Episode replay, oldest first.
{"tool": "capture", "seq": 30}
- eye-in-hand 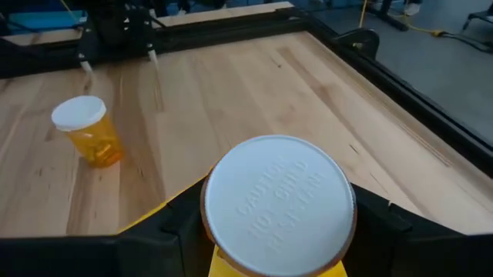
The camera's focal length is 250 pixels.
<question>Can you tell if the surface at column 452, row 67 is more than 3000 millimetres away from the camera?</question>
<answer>no</answer>
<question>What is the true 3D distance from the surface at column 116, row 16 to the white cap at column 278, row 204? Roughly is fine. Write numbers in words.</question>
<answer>four hundred forty-nine millimetres</answer>
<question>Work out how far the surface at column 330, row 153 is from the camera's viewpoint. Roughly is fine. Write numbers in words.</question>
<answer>two hundred eighty-two millimetres</answer>
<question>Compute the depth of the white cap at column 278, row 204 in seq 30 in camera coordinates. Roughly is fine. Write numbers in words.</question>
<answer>sixty-eight millimetres</answer>
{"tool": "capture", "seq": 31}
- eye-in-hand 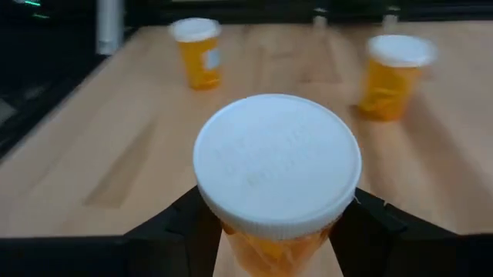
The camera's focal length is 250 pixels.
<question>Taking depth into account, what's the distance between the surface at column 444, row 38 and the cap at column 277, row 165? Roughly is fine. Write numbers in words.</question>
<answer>four hundred twenty millimetres</answer>
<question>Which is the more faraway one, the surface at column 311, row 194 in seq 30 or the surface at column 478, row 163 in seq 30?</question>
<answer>the surface at column 478, row 163 in seq 30</answer>
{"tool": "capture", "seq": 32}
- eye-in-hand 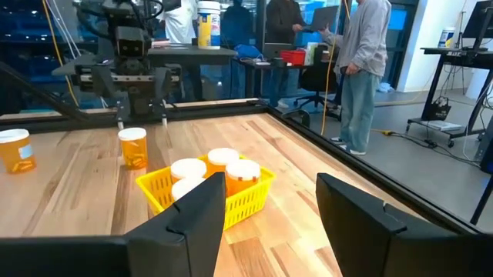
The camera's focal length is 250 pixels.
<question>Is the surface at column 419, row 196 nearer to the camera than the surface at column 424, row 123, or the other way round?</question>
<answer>the surface at column 419, row 196</answer>
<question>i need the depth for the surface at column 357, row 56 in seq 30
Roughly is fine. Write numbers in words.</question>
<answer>four hundred seventeen millimetres</answer>
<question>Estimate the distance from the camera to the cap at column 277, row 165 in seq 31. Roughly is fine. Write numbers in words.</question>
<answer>sixty-four millimetres</answer>
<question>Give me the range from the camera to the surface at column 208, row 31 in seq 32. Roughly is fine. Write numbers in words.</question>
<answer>one thousand one hundred sixty-two millimetres</answer>
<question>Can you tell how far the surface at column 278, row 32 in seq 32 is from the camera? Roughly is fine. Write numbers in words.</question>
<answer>two thousand eight hundred two millimetres</answer>
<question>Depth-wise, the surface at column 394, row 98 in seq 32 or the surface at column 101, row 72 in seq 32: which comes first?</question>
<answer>the surface at column 101, row 72 in seq 32</answer>
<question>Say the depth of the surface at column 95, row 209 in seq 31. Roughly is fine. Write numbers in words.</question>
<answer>one hundred eighty-three millimetres</answer>
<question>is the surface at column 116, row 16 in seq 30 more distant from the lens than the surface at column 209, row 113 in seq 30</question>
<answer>yes</answer>
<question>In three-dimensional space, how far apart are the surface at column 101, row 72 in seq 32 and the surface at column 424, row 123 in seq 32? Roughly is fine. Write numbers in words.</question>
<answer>three thousand five hundred nineteen millimetres</answer>
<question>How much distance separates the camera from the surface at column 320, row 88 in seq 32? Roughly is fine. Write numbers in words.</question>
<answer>three thousand one hundred seventy millimetres</answer>
